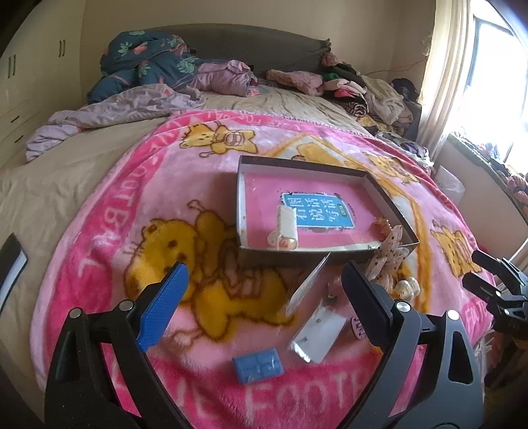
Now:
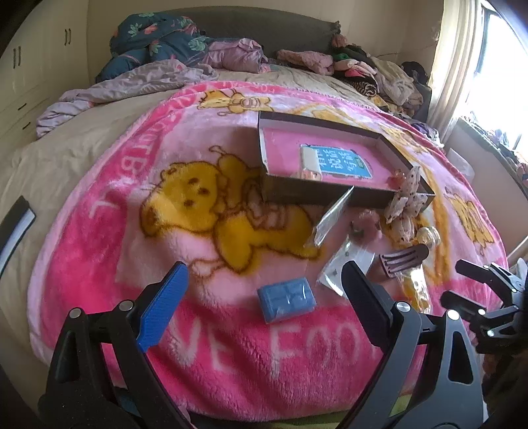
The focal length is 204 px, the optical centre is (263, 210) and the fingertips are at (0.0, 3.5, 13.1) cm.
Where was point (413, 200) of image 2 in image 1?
[393, 257]
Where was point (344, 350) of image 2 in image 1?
[311, 403]
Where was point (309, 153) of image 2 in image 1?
[287, 215]
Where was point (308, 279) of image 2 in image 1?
[278, 349]
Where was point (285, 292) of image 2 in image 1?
[256, 362]
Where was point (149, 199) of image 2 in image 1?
[131, 267]
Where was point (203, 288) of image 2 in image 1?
[185, 356]
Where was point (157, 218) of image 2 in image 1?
[140, 289]
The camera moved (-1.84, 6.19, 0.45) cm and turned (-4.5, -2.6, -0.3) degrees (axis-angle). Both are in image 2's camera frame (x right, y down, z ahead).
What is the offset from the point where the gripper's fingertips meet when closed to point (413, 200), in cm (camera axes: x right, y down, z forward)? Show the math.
Match in image 1: (393, 257)
Lens distortion: too large to triangulate
Estimated depth ≈ 22.8 cm
Right of the camera ≈ 21.0 cm
Down from the camera ≈ -1.4 cm
From the fingertips = (right, down, depth) - fingertips = (21.0, -1.4, 22.8) - (0.0, 3.5, 13.1) = (21.0, -4.9, 9.7) cm
Would closing now pinch that exact spot? no
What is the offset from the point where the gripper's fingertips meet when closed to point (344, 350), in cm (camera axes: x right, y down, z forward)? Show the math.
Match in image 1: (311, 403)
Lens distortion: large, but it mostly cancels out here
Corrected for the turn = (311, 403) rotated by (4.5, 2.6, 0.3) degrees = (316, 377)
Disparity in x = 316 - 344 = -28 px
Pixels from centre = 316 - 263 = 53 px
Depth = (focal length · move right - pixels from centre · move ahead) / disparity = (204 · (-1.84) - 53 · 0.45) / (-28) = (-375.36 - 23.85) / (-28) = -399.21 / (-28) = 14.3 cm
Right of the camera ≈ 7.5 cm
Down from the camera ≈ 12.9 cm
From the fingertips = (right, down, depth) - fingertips = (7.5, 12.9, 14.3) - (0.0, 3.5, 13.1) = (7.5, 9.4, 1.2) cm
Would closing now pinch that exact spot? no
